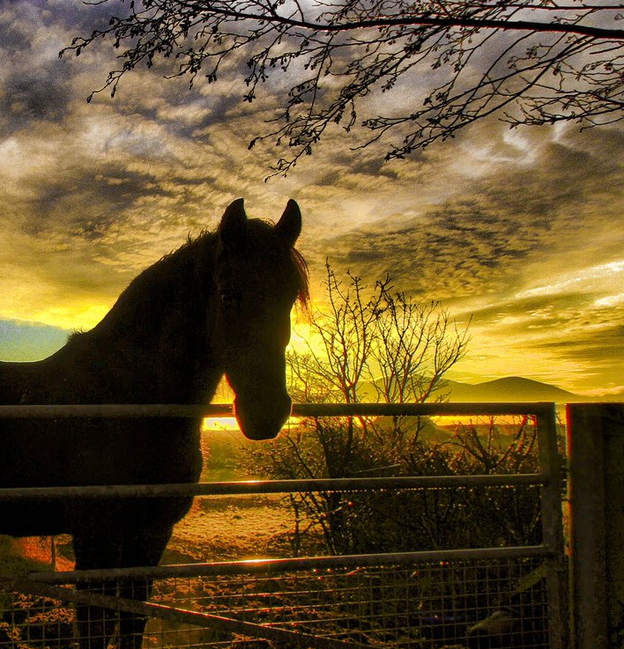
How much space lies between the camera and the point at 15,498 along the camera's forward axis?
8.09 ft

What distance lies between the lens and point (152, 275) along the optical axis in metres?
3.00

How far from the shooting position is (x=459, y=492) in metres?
4.89

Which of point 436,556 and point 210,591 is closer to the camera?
point 436,556

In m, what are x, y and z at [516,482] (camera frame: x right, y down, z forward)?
(0.96, 0.75, 2.91)

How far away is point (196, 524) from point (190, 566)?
8.01 meters

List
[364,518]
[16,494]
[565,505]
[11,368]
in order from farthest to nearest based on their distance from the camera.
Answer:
1. [364,518]
2. [11,368]
3. [565,505]
4. [16,494]

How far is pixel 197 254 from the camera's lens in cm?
288

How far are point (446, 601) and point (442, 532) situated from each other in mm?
509

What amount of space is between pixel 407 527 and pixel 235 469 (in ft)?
7.91

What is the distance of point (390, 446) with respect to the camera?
5.67 meters

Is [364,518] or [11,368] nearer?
[11,368]

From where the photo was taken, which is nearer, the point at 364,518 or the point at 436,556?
the point at 436,556

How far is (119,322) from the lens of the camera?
3.03m

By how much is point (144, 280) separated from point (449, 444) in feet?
11.1

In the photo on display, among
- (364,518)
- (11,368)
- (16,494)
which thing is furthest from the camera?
(364,518)

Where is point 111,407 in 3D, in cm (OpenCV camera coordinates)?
(-78, 33, 250)

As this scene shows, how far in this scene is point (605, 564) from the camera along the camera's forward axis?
2708mm

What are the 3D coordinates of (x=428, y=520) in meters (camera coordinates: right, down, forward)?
(0.93, 1.57, 4.94)

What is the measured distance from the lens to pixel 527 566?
452 centimetres

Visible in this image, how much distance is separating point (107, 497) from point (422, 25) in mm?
3291

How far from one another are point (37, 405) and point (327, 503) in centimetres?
338

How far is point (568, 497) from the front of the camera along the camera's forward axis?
9.32 ft
